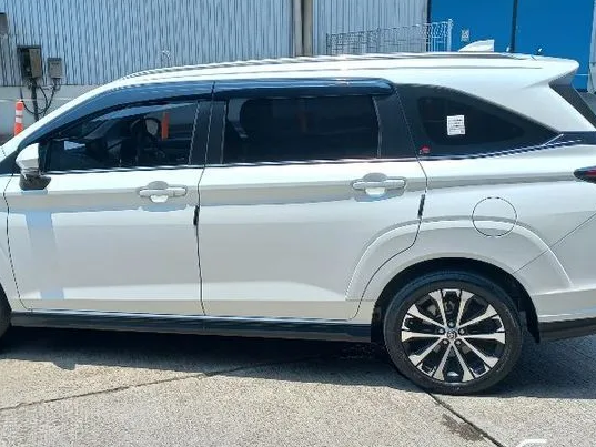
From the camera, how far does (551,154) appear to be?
3626mm

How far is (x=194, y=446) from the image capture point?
126 inches

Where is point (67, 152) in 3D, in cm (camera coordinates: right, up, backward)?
(-142, 44, -387)

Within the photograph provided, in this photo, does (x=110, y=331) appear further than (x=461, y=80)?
Yes

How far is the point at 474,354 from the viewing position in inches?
147

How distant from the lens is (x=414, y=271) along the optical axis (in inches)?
147

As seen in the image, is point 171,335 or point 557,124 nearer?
point 557,124

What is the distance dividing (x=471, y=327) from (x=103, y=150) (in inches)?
93.4

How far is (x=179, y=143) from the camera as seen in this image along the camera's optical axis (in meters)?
3.81

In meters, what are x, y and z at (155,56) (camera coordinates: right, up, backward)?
(-3.57, 4.21, -15.98)

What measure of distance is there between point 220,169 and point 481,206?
1437mm

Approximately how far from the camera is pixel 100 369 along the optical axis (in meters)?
3.97

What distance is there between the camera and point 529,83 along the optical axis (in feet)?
12.1

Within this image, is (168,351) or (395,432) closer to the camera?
(395,432)

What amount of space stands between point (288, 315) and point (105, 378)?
46.6 inches

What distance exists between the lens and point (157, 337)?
4480mm

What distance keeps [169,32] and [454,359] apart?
46.1 feet

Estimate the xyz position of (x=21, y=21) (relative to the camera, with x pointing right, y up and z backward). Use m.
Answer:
(-6.52, 4.78, -14.69)

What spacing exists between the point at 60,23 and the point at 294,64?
1310cm

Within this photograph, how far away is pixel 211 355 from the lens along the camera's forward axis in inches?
166

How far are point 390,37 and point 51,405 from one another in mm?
16214
